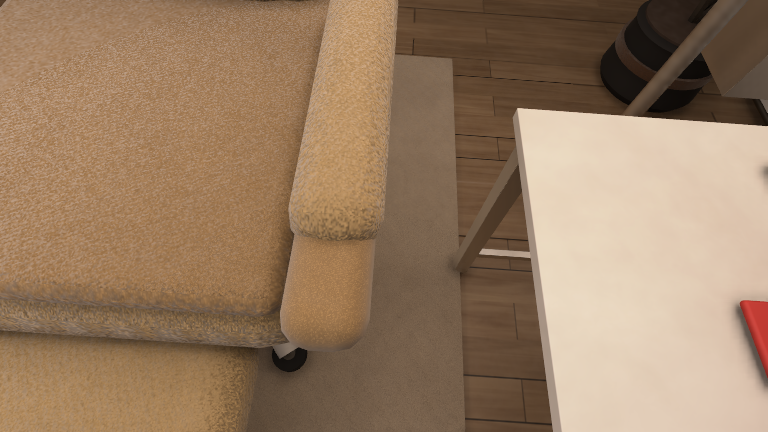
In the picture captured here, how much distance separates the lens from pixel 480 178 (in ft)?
5.460

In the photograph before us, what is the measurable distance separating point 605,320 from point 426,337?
0.814 m

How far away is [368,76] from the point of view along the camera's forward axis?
0.608m

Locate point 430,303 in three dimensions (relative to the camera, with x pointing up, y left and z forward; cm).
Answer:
(-31.9, -17.0, 138.9)

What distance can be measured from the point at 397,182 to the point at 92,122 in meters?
1.090

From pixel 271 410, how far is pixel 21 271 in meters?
0.843

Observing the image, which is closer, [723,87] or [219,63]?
[219,63]

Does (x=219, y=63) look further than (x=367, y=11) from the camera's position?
Yes

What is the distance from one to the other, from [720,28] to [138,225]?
1.462m

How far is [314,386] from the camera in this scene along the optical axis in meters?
1.246

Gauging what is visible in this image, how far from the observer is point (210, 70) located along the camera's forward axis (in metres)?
0.800

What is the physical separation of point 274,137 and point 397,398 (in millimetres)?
939

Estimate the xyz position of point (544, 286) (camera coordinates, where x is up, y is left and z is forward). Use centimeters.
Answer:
(-11.3, -25.7, 60.9)

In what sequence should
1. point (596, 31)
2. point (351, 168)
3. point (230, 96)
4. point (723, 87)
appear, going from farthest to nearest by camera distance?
point (596, 31) → point (723, 87) → point (230, 96) → point (351, 168)

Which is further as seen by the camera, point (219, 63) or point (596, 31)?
point (596, 31)

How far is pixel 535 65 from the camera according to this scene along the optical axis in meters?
2.011

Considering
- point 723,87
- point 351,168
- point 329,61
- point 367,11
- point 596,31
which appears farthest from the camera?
point 596,31

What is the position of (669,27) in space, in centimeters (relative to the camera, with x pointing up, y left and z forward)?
(82.1, -124.4, 165.8)

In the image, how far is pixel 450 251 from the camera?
58.56 inches

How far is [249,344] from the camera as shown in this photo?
68.8cm

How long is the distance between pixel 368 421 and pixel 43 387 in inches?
33.27

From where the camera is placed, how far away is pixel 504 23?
2162 mm

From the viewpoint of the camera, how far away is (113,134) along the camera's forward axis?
2.342ft
